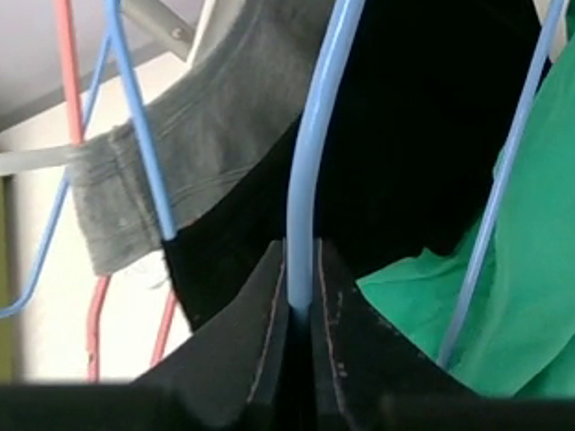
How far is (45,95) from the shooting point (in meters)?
0.762

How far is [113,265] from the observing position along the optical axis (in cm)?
25.3

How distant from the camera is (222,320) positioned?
102mm

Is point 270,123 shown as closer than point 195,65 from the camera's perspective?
No

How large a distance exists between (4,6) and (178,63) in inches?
6.40

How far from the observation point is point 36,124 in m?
0.757

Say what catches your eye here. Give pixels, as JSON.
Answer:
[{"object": "blue hanger", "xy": [342, 0]}]

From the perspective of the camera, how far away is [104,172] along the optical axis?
24.2 cm

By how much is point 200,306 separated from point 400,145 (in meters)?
0.140

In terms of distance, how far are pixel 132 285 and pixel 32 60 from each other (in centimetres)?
26.1

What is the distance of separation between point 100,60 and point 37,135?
1.558ft

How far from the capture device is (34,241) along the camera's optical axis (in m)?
0.713

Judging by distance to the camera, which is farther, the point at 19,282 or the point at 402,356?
the point at 19,282

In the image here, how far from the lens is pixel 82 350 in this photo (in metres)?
0.652

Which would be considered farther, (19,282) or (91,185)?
(19,282)

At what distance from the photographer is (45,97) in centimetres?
76.1

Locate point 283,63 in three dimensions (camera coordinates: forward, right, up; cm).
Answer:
(32.0, -0.2, 6.8)

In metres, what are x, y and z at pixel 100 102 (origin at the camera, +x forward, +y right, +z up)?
(0.724, -0.187, 0.114)
